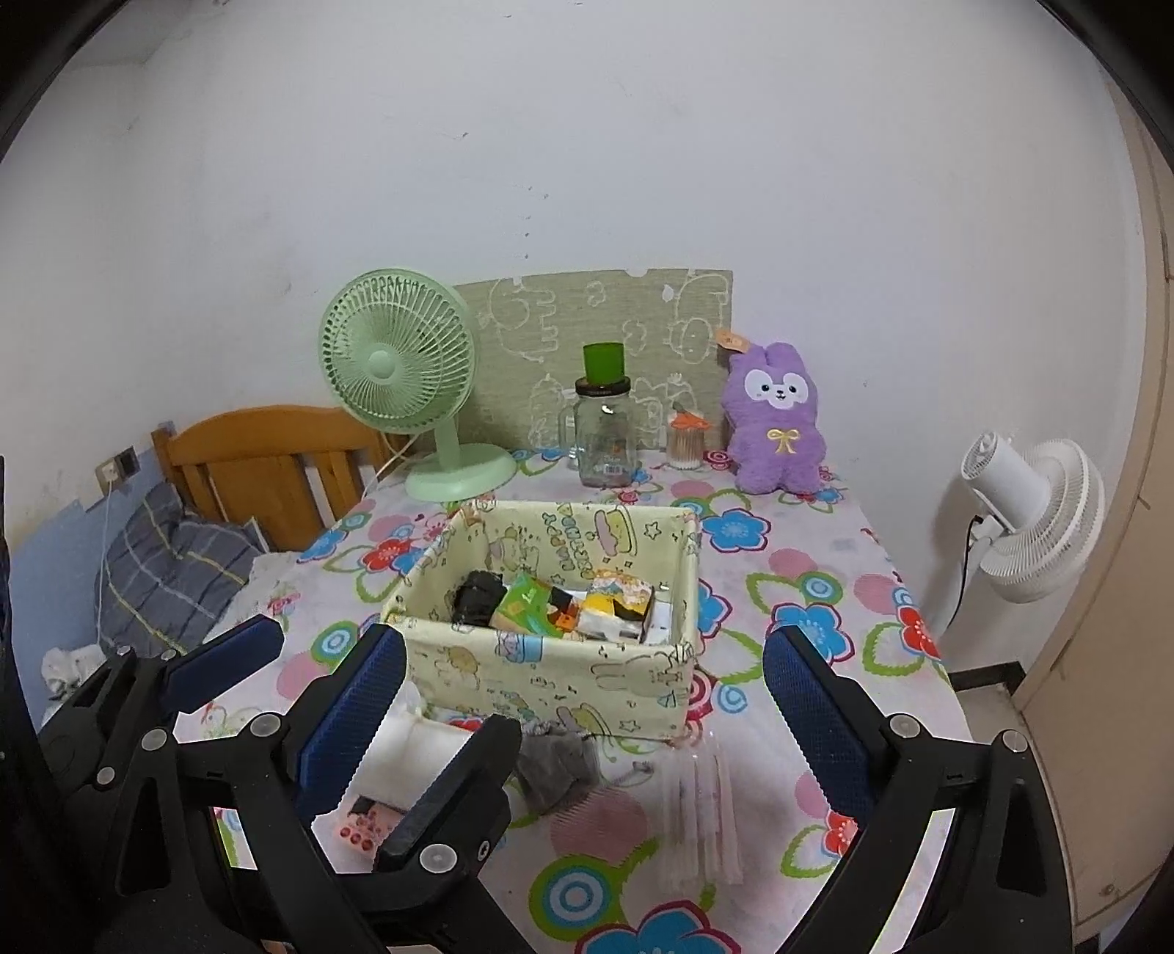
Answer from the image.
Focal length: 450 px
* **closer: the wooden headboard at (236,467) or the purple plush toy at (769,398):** The purple plush toy.
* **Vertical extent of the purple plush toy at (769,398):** 15 cm.
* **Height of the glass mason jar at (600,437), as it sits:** 13 cm.
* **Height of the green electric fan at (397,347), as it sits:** 30 cm.
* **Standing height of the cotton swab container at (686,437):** 8 cm.
